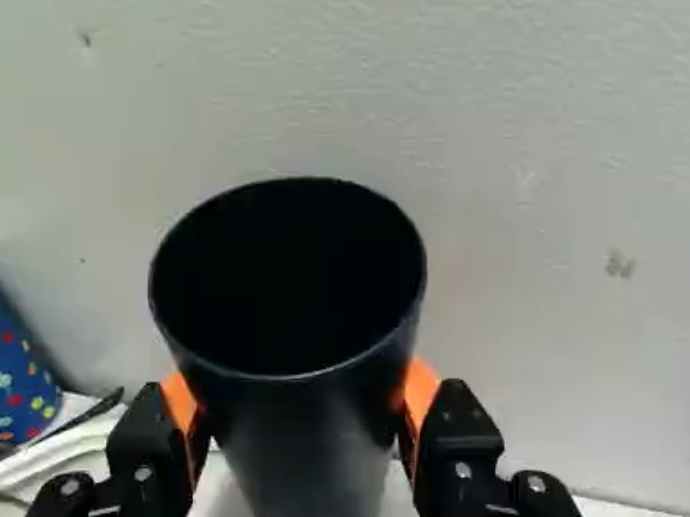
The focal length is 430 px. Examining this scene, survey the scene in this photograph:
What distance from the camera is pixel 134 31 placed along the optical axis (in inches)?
6.42

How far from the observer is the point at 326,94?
16.0cm

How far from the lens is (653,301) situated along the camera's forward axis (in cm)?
17.4

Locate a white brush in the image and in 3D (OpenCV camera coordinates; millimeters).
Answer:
(2, 469), at (-238, 147, 264)

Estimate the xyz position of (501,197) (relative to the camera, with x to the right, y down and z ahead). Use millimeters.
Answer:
(57, -22, 166)

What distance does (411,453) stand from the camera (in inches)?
5.57

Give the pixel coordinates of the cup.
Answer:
(312, 472)

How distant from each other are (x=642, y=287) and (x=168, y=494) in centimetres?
18.0

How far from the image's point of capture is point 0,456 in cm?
29.9

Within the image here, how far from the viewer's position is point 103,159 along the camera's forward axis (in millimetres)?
203

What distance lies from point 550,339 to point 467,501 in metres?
0.10

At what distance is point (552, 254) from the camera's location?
0.17m

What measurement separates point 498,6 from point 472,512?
141mm

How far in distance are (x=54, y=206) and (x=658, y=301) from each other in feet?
0.96

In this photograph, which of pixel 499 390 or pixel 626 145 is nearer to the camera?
pixel 626 145

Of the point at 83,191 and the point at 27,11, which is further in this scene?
the point at 83,191

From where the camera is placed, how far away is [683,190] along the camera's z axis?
0.15 m

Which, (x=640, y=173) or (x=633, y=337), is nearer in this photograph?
(x=640, y=173)

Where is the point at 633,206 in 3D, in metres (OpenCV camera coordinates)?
(0.096, -0.017, 0.156)
